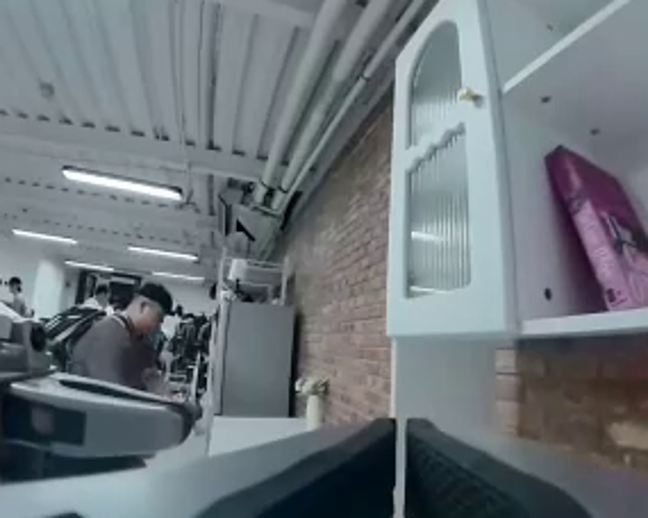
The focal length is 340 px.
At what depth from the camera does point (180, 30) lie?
183.0cm

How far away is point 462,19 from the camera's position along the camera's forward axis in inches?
18.87

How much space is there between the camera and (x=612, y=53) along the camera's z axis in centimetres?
27.4

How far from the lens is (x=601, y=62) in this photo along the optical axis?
11.50 inches

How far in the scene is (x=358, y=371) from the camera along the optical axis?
149.8cm

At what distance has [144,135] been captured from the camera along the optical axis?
3124 millimetres

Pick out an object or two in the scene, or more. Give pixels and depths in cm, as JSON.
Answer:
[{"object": "pink book", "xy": [610, 232], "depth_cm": 31.4}]

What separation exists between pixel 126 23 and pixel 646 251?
104.74 inches

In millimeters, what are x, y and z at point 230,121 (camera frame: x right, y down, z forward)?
(-807, -1139, 2815)

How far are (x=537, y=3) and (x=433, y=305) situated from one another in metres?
0.622

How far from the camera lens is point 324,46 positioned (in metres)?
1.443

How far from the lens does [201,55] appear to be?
206.2 centimetres

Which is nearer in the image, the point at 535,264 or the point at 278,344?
the point at 535,264

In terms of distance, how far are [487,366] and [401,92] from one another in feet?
2.050

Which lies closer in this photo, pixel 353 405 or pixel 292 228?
pixel 353 405

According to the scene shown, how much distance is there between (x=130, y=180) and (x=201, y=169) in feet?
2.469

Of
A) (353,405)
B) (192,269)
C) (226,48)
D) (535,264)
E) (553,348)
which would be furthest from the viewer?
(192,269)

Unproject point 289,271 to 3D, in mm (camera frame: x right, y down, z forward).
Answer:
(-331, 119, 3354)
